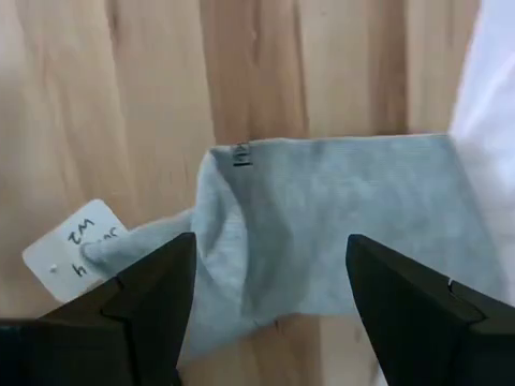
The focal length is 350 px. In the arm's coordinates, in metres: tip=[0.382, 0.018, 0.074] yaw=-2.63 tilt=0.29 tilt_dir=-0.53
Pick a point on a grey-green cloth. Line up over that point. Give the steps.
Grey-green cloth: pixel (328, 232)
Where the gripper would land: (282, 228)
Gap right in the image ≈ 0.020 m
Gap up in the image ≈ -0.002 m
Image right, in the arm's axes = (cos(yaw), sin(yaw)) = (cos(-2.63), sin(-2.63)) = (-0.872, -0.490)
Image up, in the arm's axes = (-sin(yaw), cos(yaw)) = (0.490, -0.872)
Move = gap right × image right + gap up × image up = 0.020 × (-0.872, -0.490) + (-0.002) × (0.490, -0.872) = (-0.018, -0.008) m
New position = tip + move = (0.382, 0.018) + (-0.018, -0.008) = (0.364, 0.010) m
Length of the move = √((-0.018)² + (-0.008)²) = 0.01970 m
Already lined up (within 0.02 m)? 0.01970 < 0.02, so yes
